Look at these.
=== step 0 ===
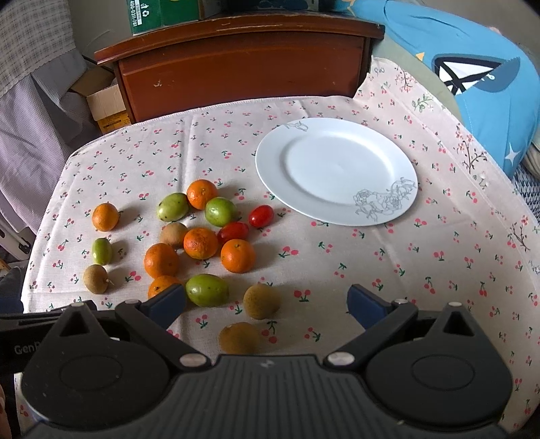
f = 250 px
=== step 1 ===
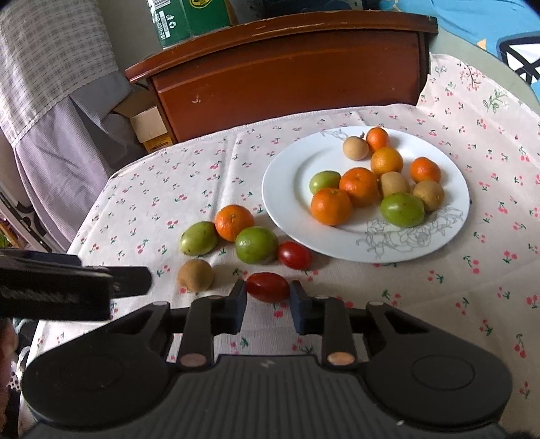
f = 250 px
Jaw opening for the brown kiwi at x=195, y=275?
My estimate is 1.1 inches.
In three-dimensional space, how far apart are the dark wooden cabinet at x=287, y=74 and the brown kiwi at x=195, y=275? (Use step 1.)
12.1 inches
